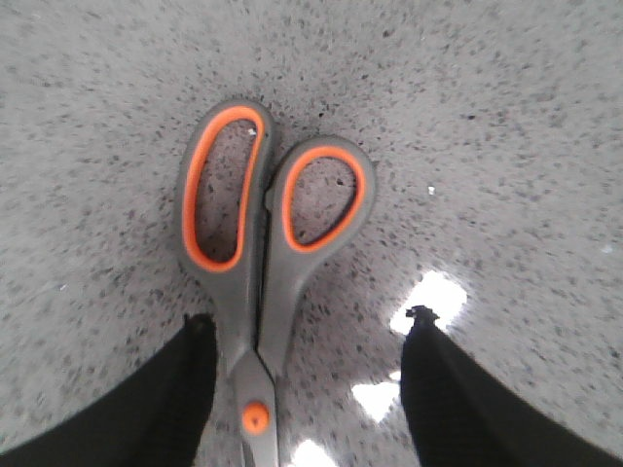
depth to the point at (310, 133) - 0.20 metres
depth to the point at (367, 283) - 0.19 metres
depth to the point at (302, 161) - 0.19 metres
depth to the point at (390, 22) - 0.20 metres
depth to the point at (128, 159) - 0.20 metres
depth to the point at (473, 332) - 0.19 metres
